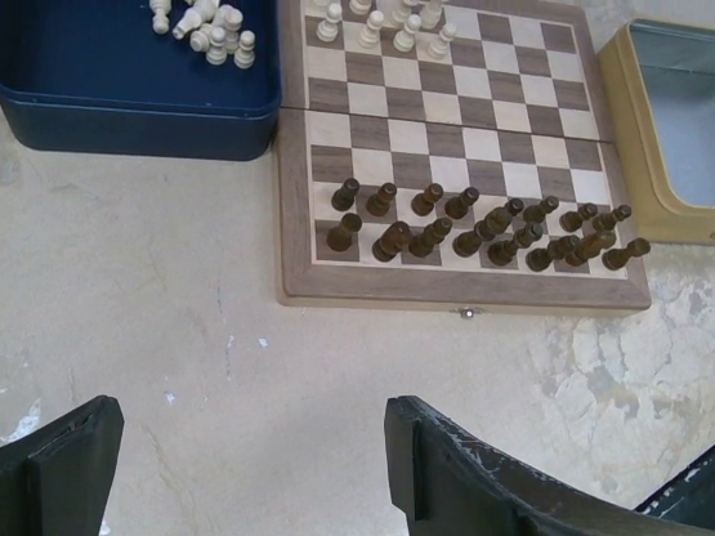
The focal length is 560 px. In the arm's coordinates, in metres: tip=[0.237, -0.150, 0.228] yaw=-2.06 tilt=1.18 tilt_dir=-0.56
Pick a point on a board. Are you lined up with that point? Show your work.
Board: at (524, 153)
Where the gripper would land if lowered straight down: (212, 467)
Gap right in the picture ≈ 0.230 m
Gap up in the picture ≈ 0.242 m
Picture right, in the arm's axes = (cos(yaw), sin(yaw)) = (cos(-2.06), sin(-2.06)) = (-0.470, -0.883)
Picture up, in the arm's axes = (-sin(yaw), cos(yaw)) = (0.883, -0.470)
Move = gap right * picture right + gap up * picture up = 0.230 * (-0.470, -0.883) + 0.242 * (0.883, -0.470) = (0.106, -0.317) m
Target = tip + move = (0.237, -0.150) + (0.106, -0.317) = (0.343, -0.467) m
Distance to move = sqrt(0.106^2 + (-0.317)^2) = 0.334 m
Lined up (within 0.02 m)? 0.334 >= 0.02, so no
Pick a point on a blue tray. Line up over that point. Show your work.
Blue tray: at (199, 108)
Where the gripper would land if lowered straight down: (212, 467)
Gap right in the picture ≈ -0.025 m
Gap up in the picture ≈ 0.217 m
Picture right, in the arm's axes = (cos(yaw), sin(yaw)) = (cos(-2.06), sin(-2.06)) = (-0.470, -0.883)
Picture up, in the arm's axes = (-sin(yaw), cos(yaw)) = (0.883, -0.470)
Move = gap right * picture right + gap up * picture up = -0.025 * (-0.470, -0.883) + 0.217 * (0.883, -0.470) = (0.203, -0.080) m
Target = tip + move = (0.237, -0.150) + (0.203, -0.080) = (0.440, -0.230) m
Distance to move = sqrt(0.203^2 + (-0.080)^2) = 0.218 m
Lined up to begin with (within 0.02 m)? 0.218 >= 0.02, so no
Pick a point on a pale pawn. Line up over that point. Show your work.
Pale pawn: at (370, 35)
Where the gripper would land if lowered straight down: (212, 467)
Gap right in the picture ≈ 0.104 m
Gap up in the picture ≈ 0.328 m
Picture right, in the arm's axes = (cos(yaw), sin(yaw)) = (cos(-2.06), sin(-2.06)) = (-0.470, -0.883)
Picture up, in the arm's axes = (-sin(yaw), cos(yaw)) = (0.883, -0.470)
Move = gap right * picture right + gap up * picture up = 0.104 * (-0.470, -0.883) + 0.328 * (0.883, -0.470) = (0.241, -0.246) m
Target = tip + move = (0.237, -0.150) + (0.241, -0.246) = (0.478, -0.396) m
Distance to move = sqrt(0.241^2 + (-0.246)^2) = 0.344 m
Lined up to begin with (within 0.02 m)? 0.344 >= 0.02, so no
